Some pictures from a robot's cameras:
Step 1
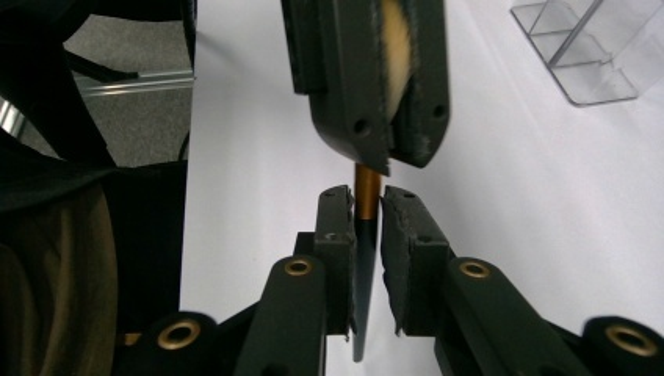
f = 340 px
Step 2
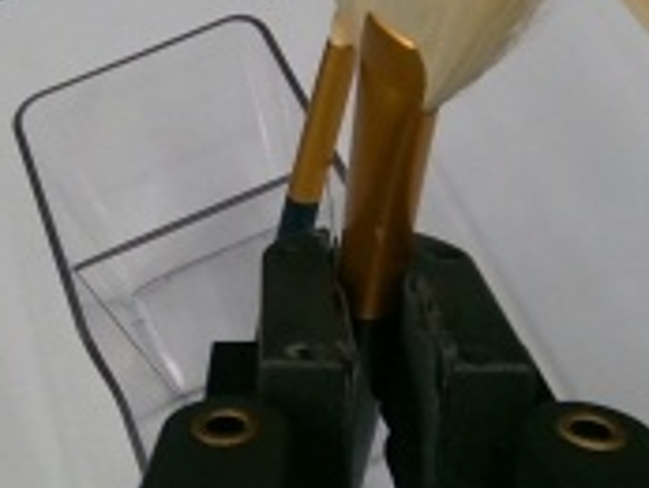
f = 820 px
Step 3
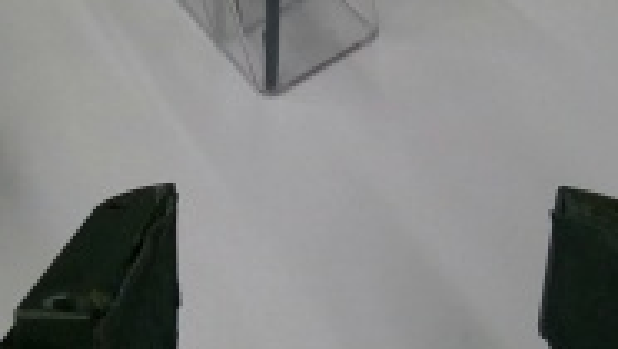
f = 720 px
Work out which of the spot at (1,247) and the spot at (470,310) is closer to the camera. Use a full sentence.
From the camera's viewpoint, the closer of the spot at (1,247) and the spot at (470,310) is the spot at (470,310).
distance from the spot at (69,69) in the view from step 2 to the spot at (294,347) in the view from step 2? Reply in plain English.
Straight-line distance, the spot at (69,69) in the view from step 2 to the spot at (294,347) in the view from step 2: 10 inches.
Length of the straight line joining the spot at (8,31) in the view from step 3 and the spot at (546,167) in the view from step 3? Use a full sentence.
From the spot at (8,31) in the view from step 3 to the spot at (546,167) in the view from step 3 it is 10 inches.
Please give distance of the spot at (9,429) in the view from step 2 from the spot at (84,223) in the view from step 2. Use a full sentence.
In the real scene, the spot at (9,429) in the view from step 2 and the spot at (84,223) in the view from step 2 are separated by 4 inches, point to point.
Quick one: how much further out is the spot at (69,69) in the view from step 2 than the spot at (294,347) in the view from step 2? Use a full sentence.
Taking the spot at (294,347) in the view from step 2 as the reference, the spot at (69,69) in the view from step 2 is farther away by 9 inches.
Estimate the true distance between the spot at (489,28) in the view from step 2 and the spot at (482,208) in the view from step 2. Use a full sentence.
The segment joining the spot at (489,28) in the view from step 2 and the spot at (482,208) in the view from step 2 has a length of 8 inches.
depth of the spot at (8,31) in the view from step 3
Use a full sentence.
The spot at (8,31) in the view from step 3 lies at roughly 14 inches from the camera.
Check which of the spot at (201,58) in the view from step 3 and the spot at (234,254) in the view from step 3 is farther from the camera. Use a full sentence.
Of the spot at (201,58) in the view from step 3 and the spot at (234,254) in the view from step 3, the one farther from the camera is the spot at (201,58) in the view from step 3.
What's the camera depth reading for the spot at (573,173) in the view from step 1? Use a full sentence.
The range from the camera to the spot at (573,173) in the view from step 1 is 9 inches.
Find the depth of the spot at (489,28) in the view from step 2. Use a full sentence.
The distance from the camera to the spot at (489,28) in the view from step 2 is 3 inches.
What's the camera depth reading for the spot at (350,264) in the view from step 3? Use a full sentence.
The spot at (350,264) in the view from step 3 is at a depth of 10 inches.
